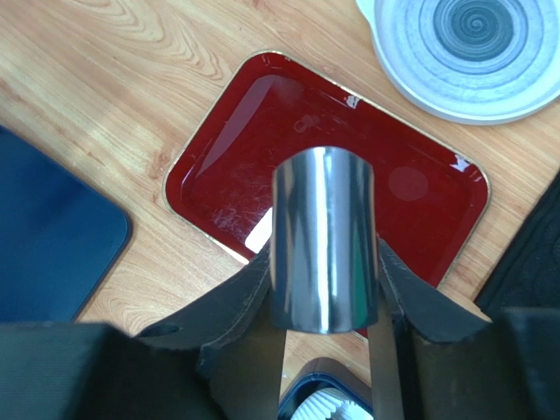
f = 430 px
Vertical direction in the photo, the red lacquer tray near (281, 113) to the white plate near (493, 31): up.
On the horizontal axis of the image, the white plate near (493, 31) is positioned relative to the gripper on the right.
Moving the red lacquer tray near (281, 113) over to the white plate near (493, 31) requires a horizontal shift in the frame to the right.
